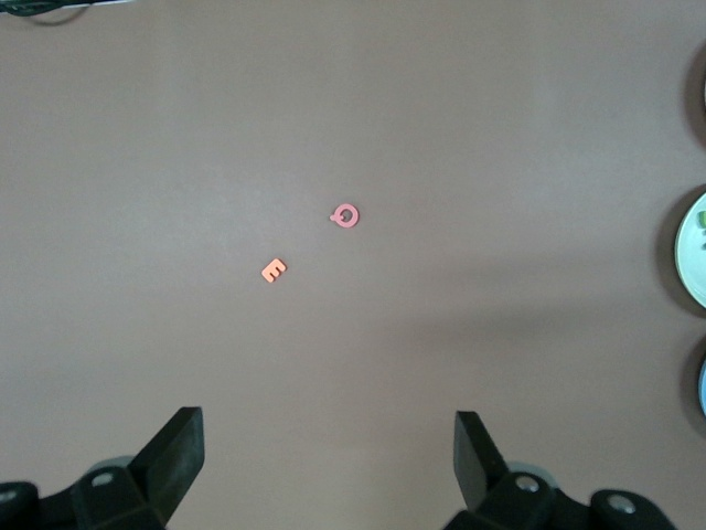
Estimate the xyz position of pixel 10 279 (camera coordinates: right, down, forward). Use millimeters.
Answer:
(-510, 15, 625)

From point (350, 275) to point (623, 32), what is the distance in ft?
1.650

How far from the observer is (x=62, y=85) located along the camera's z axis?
0.603m

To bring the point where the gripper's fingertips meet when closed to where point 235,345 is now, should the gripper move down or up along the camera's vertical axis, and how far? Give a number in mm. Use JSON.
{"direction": "down", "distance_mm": 48}

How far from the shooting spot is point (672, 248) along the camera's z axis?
0.600m

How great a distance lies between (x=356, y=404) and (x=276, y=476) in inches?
6.51

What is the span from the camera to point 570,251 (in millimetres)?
604

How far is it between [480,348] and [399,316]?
0.126 meters

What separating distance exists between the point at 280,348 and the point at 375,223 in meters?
0.227

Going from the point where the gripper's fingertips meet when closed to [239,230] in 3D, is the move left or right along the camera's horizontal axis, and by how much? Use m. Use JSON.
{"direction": "left", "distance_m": 0.156}

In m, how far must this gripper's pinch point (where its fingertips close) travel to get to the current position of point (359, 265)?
0.453

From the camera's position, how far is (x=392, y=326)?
0.617 meters

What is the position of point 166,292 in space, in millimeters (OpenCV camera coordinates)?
(-278, 32, 621)

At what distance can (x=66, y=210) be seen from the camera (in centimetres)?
61.5

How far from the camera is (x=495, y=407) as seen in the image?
623 mm

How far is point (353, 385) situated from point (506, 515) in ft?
1.790

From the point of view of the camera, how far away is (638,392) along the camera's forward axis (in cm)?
61.7

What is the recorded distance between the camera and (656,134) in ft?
1.935

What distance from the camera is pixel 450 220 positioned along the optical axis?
1.982ft

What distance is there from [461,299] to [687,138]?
38.4 cm

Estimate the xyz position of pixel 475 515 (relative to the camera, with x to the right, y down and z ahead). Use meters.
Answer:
(0.025, 0.051, 0.088)

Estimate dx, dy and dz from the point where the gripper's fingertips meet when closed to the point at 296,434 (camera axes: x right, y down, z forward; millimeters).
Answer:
(-79, 182, 468)
